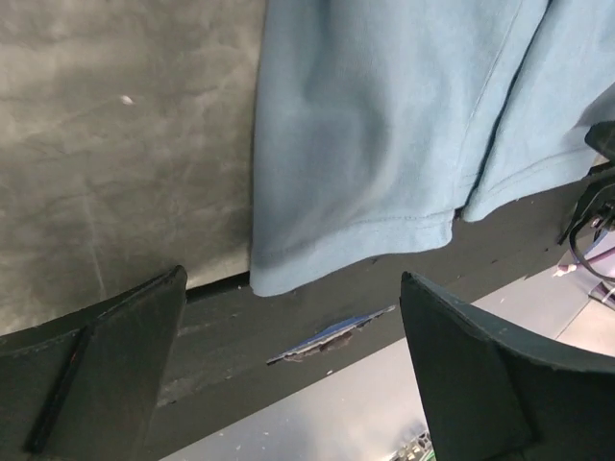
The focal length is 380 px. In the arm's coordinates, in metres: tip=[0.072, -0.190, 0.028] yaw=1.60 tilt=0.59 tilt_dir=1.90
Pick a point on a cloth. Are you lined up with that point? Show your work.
Cloth: at (382, 95)
Going straight down, the gripper lands at: (269, 250)
Error right in the image ≈ 0.054 m
Error up in the image ≈ 0.055 m
Image right, in the arm's axes = (cos(yaw), sin(yaw)) = (cos(1.60), sin(1.60)) = (-0.029, 1.000)
Image up, in the arm's axes = (-sin(yaw), cos(yaw)) = (-1.000, -0.029)
Move = error right * image right + error up * image up = 0.054 * (-0.029, 1.000) + 0.055 * (-1.000, -0.029) = (-0.057, 0.052) m
Target = tip + move = (0.072, -0.190) + (-0.057, 0.052) = (0.015, -0.138) m
Distance to move = sqrt((-0.057)^2 + 0.052^2) = 0.077 m
Lined up (within 0.02 m)? 0.077 >= 0.02, so no
